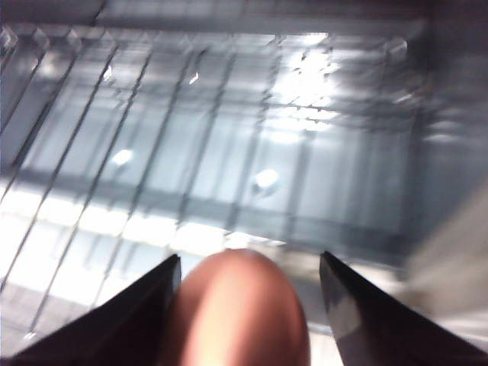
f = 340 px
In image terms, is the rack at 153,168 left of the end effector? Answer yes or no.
Yes
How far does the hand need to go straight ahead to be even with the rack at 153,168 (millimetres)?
125 millimetres
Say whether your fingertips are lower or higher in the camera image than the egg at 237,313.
Higher
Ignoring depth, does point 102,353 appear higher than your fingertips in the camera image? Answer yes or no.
No
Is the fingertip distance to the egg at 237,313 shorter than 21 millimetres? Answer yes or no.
No
